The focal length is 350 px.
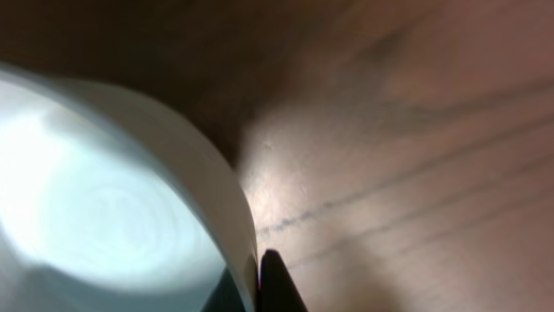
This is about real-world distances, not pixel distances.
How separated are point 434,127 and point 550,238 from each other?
81 mm

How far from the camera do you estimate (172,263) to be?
0.132 m

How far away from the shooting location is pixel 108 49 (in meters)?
0.118

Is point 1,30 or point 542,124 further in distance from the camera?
point 542,124

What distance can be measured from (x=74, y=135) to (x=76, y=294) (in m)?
0.065

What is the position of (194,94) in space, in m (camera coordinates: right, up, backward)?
(-0.031, 0.023, -0.126)

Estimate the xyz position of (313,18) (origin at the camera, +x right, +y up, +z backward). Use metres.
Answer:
(0.012, 0.047, -0.119)

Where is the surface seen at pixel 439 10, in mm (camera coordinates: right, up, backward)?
(55, 50, -121)

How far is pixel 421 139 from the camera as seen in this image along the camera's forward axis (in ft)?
0.456

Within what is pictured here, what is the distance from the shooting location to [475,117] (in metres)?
0.137

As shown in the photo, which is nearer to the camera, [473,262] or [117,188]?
[117,188]

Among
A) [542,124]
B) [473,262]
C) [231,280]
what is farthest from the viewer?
[473,262]

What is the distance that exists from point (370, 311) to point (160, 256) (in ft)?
0.351

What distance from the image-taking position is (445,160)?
0.470 feet

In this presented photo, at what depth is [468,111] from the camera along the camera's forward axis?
136 millimetres

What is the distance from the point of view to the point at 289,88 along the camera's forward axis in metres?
0.128

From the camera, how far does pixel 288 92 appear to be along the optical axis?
12.8 cm

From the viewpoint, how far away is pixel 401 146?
140mm

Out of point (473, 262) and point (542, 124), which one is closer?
point (542, 124)

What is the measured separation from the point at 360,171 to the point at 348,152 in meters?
0.010

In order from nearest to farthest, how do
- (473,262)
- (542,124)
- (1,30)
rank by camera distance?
(1,30) → (542,124) → (473,262)

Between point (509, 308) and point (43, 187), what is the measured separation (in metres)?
0.218

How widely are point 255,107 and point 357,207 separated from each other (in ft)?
0.201
